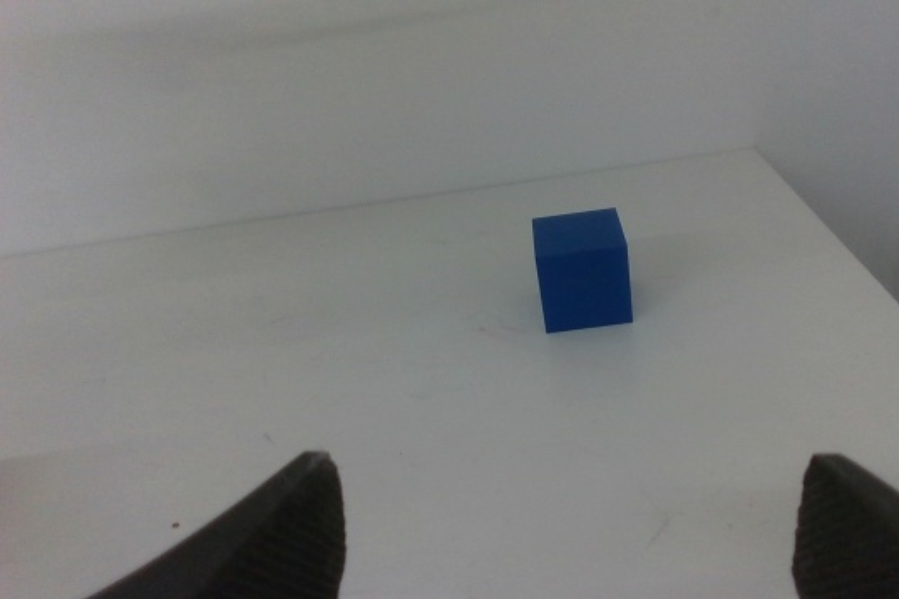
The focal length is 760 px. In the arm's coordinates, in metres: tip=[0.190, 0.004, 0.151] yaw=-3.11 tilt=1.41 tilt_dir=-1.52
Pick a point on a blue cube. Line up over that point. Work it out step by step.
Blue cube: at (581, 273)
Going straight down, the gripper lands: below the picture
Error right in the picture ≈ 0.008 m
Error up in the picture ≈ 0.280 m
Picture right, in the arm's axes = (cos(yaw), sin(yaw)) = (cos(-3.11), sin(-3.11)) = (-1.000, -0.032)
Picture up, in the arm's axes = (-sin(yaw), cos(yaw)) = (0.032, -1.000)
Move = error right · picture right + error up · picture up = 0.008 · (-1.000, -0.032) + 0.280 · (0.032, -1.000) = (0.001, -0.280) m
Goal = tip + move = (0.190, 0.004) + (0.001, -0.280) = (0.191, -0.276) m
Distance to move = √(0.001² + (-0.280)²) = 0.280 m
Lined up already (within 0.02 m)? 0.280 ≥ 0.02, so no
